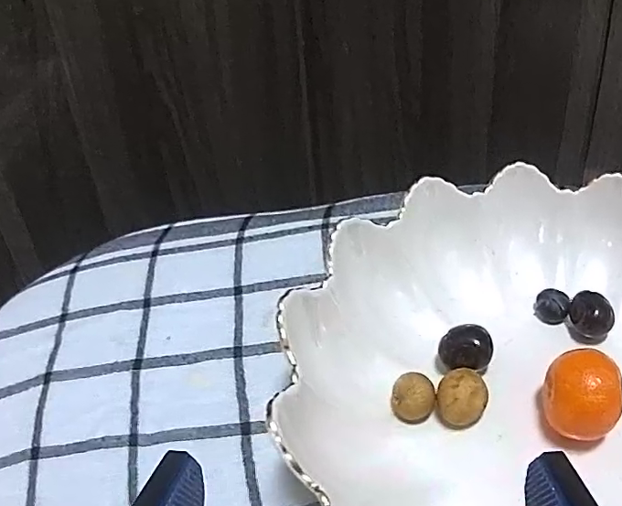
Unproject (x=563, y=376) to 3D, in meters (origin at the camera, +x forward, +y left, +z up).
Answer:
(0.234, -0.115, -0.055)

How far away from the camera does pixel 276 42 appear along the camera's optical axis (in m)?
0.68

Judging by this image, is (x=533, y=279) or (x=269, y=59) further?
(x=269, y=59)

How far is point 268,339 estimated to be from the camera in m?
0.33

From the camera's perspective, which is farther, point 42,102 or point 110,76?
point 110,76

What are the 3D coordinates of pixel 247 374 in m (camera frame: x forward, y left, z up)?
(0.308, 0.036, -0.067)

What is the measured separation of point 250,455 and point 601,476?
6.86 inches

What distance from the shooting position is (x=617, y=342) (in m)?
0.29

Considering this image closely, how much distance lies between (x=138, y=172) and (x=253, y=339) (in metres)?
0.33

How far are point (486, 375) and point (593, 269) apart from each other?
10.2 centimetres

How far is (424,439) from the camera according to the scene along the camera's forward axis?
0.26 m

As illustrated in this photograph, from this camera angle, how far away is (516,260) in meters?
0.33

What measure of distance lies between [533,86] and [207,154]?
1.239ft

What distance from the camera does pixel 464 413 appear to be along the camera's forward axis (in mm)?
252

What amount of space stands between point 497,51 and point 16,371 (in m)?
0.53

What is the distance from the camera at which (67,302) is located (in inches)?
14.43

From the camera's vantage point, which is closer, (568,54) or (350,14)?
(568,54)

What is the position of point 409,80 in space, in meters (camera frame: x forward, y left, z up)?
(0.640, -0.113, 0.206)

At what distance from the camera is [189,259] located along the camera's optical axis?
392 millimetres

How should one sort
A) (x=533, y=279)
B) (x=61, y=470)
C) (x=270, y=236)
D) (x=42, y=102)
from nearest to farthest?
(x=61, y=470) → (x=533, y=279) → (x=270, y=236) → (x=42, y=102)

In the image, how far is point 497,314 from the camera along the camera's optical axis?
31.6 centimetres

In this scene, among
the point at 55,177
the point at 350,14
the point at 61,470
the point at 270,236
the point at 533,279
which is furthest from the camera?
the point at 350,14

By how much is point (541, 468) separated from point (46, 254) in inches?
20.83
